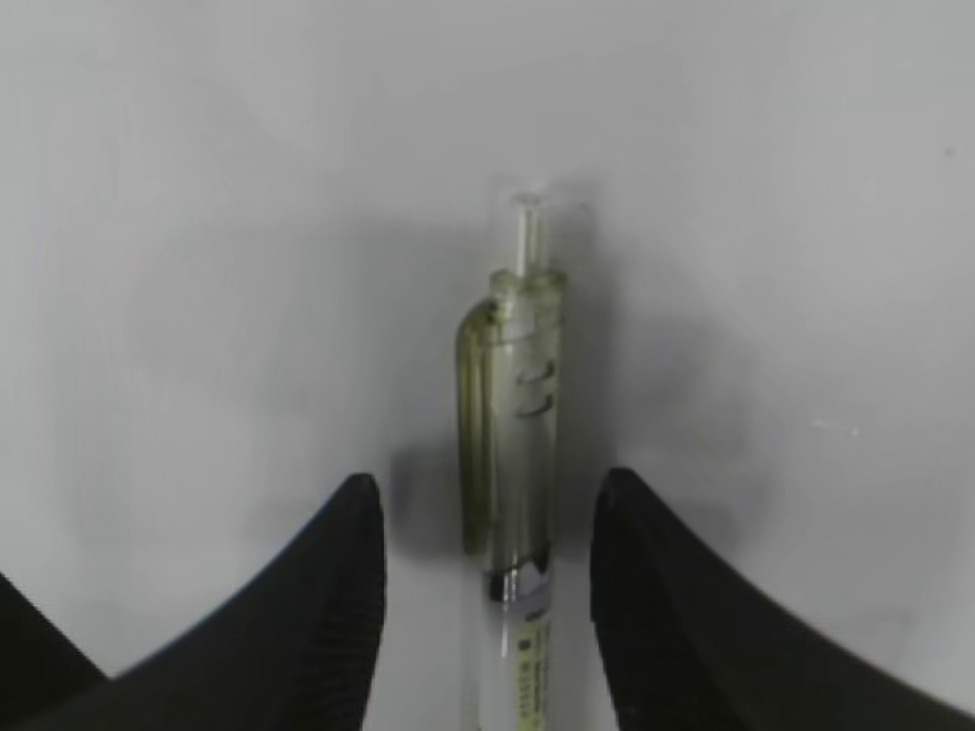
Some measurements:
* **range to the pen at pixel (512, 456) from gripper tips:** 0.6 inches
